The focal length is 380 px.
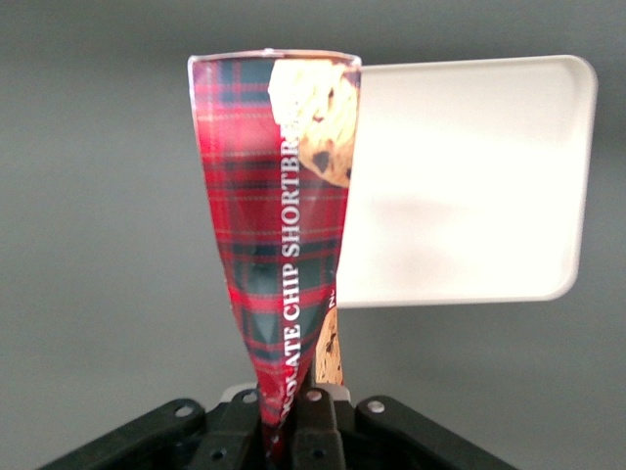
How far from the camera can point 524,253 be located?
0.402 meters

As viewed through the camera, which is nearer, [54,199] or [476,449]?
[476,449]

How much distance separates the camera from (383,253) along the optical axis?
0.409m

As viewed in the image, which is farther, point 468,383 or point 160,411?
point 468,383

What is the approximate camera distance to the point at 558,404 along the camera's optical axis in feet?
1.437

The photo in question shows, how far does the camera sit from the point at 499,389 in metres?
0.437

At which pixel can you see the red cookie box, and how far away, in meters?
(279, 224), 0.093 meters

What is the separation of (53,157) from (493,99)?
0.447m

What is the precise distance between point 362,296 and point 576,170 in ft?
0.821

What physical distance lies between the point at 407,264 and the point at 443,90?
7.03 inches

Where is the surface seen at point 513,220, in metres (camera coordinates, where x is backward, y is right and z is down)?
(-0.394, 0.206, -0.020)

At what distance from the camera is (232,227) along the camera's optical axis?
3.74 inches

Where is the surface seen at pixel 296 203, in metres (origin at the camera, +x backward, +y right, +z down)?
(-0.093, -0.005, -0.009)

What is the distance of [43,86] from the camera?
1.224 feet

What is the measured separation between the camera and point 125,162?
0.388m

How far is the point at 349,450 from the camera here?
10.7cm

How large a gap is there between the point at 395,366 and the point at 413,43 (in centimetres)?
34.0

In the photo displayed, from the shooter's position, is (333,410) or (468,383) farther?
(468,383)
